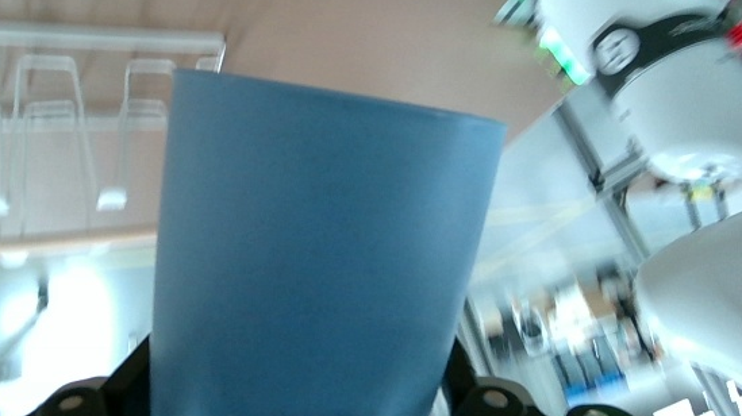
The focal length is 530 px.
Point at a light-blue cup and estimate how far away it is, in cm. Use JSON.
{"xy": [323, 214], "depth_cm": 9.1}
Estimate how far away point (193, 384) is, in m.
0.103
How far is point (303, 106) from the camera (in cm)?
8.6
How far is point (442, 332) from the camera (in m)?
0.110
